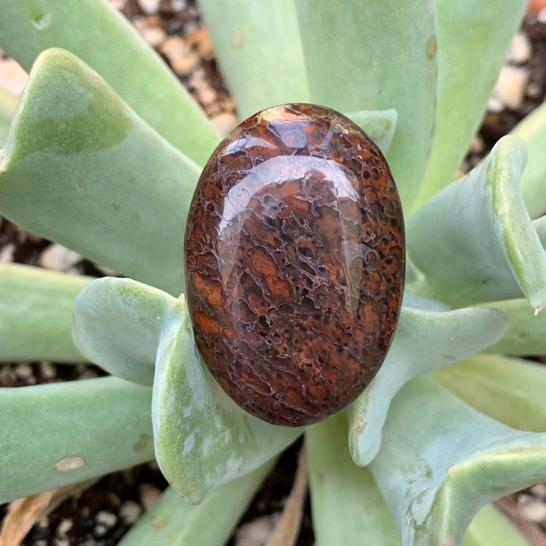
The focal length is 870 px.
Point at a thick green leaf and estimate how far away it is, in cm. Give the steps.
Position in the image: (178, 386)
Edges: (93, 283), (242, 474)
Apparent size = √((242 − 93)² + (474 − 283)²) = 242 px
True size ≈ 2.7 cm
Distance = focal length × true size ÷ apparent size = 870 × 2.7 ÷ 242 = 9.7 cm
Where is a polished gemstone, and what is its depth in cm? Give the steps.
Position in the image: (295, 263)
Edges: (290, 424), (299, 104)
Apparent size = √((299 − 290)² + (424 − 104)²) = 320 px
True size ≈ 3.5 cm
Distance = focal length × true size ÷ apparent size = 870 × 3.5 ÷ 320 = 9.5 cm
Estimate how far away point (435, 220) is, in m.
0.110
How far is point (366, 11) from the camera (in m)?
0.111
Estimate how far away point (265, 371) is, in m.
0.096
